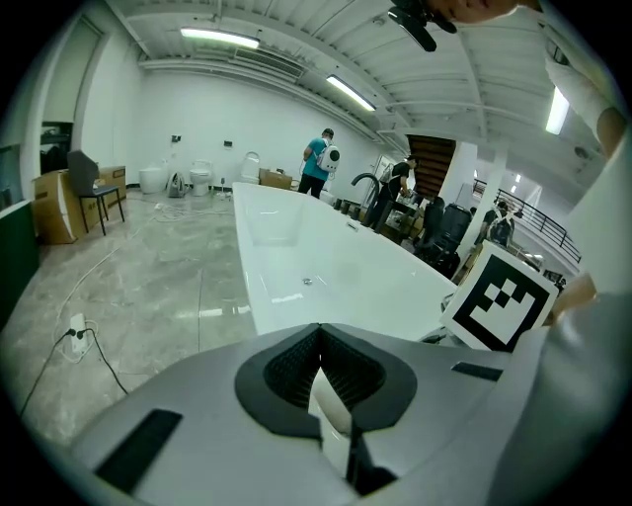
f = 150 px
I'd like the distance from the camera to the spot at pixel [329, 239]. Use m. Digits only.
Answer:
1.03
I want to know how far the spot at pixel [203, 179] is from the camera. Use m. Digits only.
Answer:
2.09
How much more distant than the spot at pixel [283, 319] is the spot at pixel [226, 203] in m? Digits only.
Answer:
1.56
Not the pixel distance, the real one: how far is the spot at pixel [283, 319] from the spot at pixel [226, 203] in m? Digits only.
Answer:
2.37
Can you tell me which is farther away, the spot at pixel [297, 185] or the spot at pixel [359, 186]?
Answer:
spot at pixel [359, 186]
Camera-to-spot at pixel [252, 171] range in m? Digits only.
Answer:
2.66
